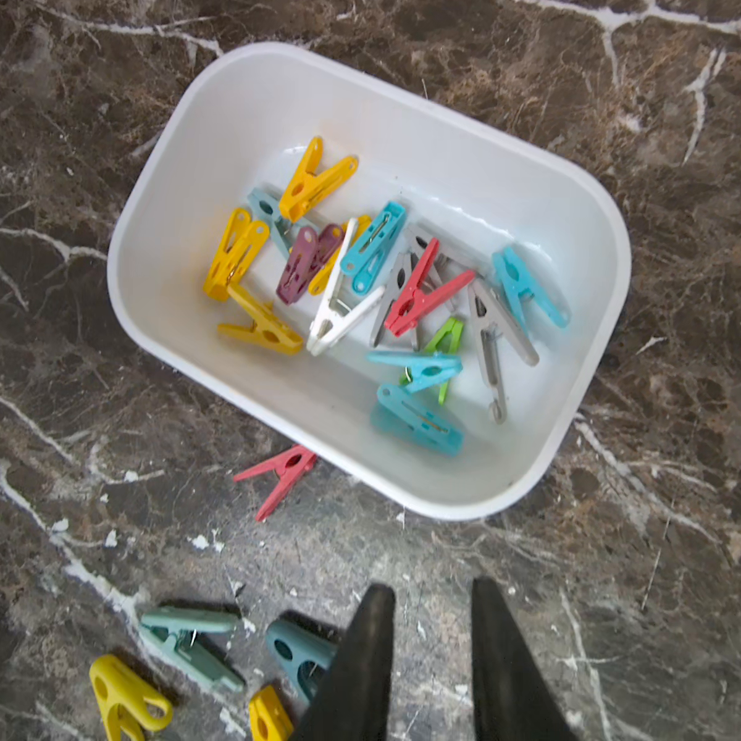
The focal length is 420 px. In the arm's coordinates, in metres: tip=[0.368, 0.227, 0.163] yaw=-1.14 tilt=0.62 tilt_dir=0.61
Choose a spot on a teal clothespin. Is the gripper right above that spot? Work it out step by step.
Teal clothespin: pixel (170, 626)
Spot straight below the gripper: (457, 524)
Gap right in the image ≈ -0.173 m
Gap up in the image ≈ -0.070 m
Image right, in the arm's axes = (cos(yaw), sin(yaw)) = (cos(-1.14), sin(-1.14)) = (0.418, -0.909)
Image up, in the arm's axes = (-sin(yaw), cos(yaw)) = (0.909, 0.418)
Move = gap right × image right + gap up × image up = -0.173 × (0.418, -0.909) + (-0.070) × (0.909, 0.418) = (-0.136, 0.128) m
New position = tip + move = (0.368, 0.227) + (-0.136, 0.128) = (0.232, 0.355) m
Distance to move = √((-0.136)² + 0.128²) = 0.187 m
Lined up (within 0.02 m)? 0.187 ≥ 0.02, so no
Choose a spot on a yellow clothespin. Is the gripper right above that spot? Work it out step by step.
Yellow clothespin: pixel (125, 696)
Spot straight below the gripper: (457, 524)
Gap right in the image ≈ -0.200 m
Gap up in the image ≈ -0.108 m
Image right, in the arm's axes = (cos(yaw), sin(yaw)) = (cos(-1.14), sin(-1.14)) = (0.418, -0.909)
Image up, in the arm's axes = (-sin(yaw), cos(yaw)) = (0.909, 0.418)
Move = gap right × image right + gap up × image up = -0.200 × (0.418, -0.909) + (-0.108) × (0.909, 0.418) = (-0.182, 0.137) m
New position = tip + move = (0.368, 0.227) + (-0.182, 0.137) = (0.186, 0.364) m
Distance to move = √((-0.182)² + 0.137²) = 0.228 m
Lined up (within 0.02 m)? 0.228 ≥ 0.02, so no
